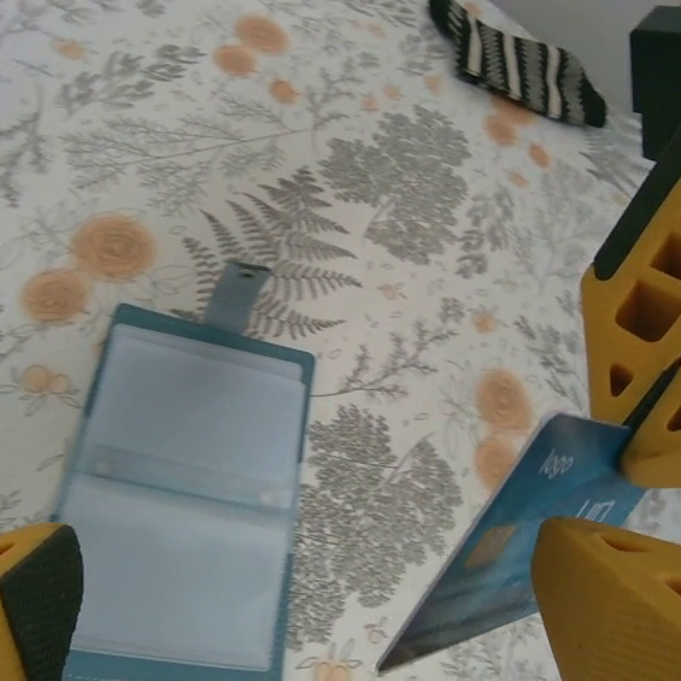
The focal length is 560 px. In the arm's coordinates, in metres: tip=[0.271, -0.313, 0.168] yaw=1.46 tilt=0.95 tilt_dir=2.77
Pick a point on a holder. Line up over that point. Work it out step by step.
Holder: at (186, 495)
Where the gripper would land: (177, 589)
Gap right in the picture ≈ 0.001 m
Gap up in the picture ≈ 0.037 m
Picture right, in the arm's axes = (cos(yaw), sin(yaw)) = (cos(1.46), sin(1.46)) = (0.111, 0.994)
Picture up, in the arm's axes = (-sin(yaw), cos(yaw)) = (-0.994, 0.111)
Move = gap right × picture right + gap up × picture up = 0.001 × (0.111, 0.994) + 0.037 × (-0.994, 0.111) = (-0.037, 0.005) m
Target = tip + move = (0.271, -0.313) + (-0.037, 0.005) = (0.234, -0.308) m
Distance to move = √((-0.037)² + 0.005²) = 0.037 m
Already lined up (within 0.02 m)? 0.037 ≥ 0.02, so no
